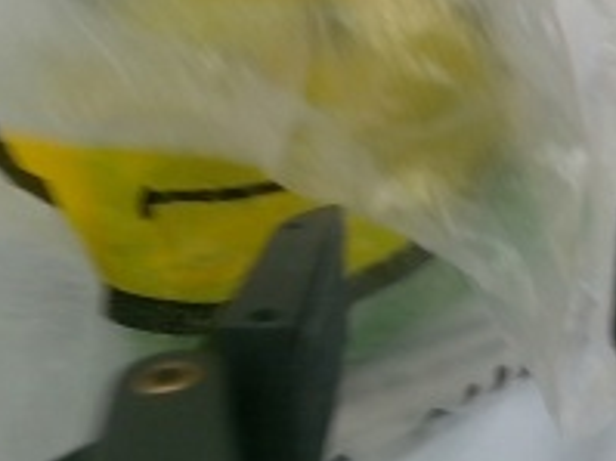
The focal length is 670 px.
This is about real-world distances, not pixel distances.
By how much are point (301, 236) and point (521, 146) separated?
0.06 metres

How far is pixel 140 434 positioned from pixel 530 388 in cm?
10.9

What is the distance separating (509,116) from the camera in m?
0.13

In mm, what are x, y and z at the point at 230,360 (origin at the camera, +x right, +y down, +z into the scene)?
(-8, 14, 74)

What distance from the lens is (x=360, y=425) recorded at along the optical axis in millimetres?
145

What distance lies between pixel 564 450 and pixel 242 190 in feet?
0.30

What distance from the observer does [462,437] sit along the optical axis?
0.478 feet

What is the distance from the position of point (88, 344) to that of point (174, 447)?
103mm

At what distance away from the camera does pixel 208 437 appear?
63mm

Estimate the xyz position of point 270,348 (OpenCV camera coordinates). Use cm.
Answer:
(-0.4, 1.2, 7.3)

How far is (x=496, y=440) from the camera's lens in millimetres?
145

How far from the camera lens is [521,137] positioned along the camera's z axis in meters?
0.13

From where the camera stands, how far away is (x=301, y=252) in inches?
3.48

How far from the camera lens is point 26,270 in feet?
0.55
